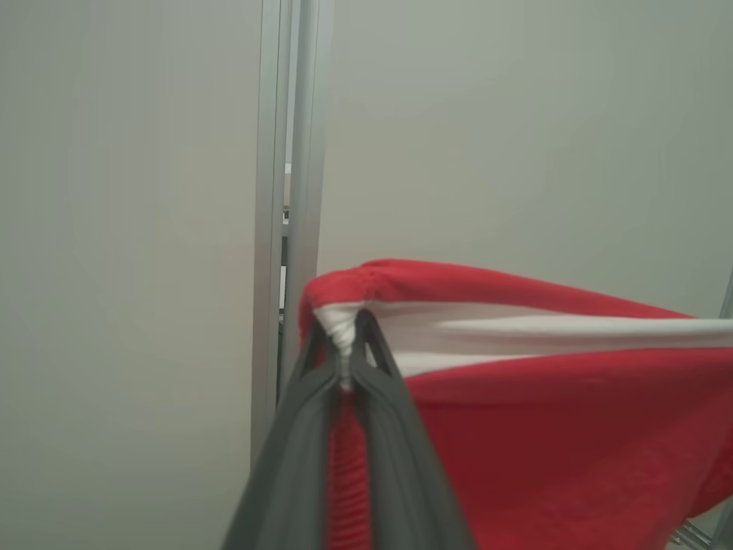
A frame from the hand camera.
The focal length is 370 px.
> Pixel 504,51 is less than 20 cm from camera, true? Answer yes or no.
no
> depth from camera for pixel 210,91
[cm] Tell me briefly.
That's 37.4 cm.
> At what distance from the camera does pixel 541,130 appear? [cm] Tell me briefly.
Approximately 55.1 cm.
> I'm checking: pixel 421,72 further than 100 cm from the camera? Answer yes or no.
no
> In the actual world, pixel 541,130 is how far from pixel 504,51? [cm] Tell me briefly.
Around 12.0 cm, point to point.
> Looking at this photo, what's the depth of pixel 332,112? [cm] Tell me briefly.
44.4 cm, roughly.
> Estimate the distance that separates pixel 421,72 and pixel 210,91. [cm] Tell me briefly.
It's about 25.2 cm.
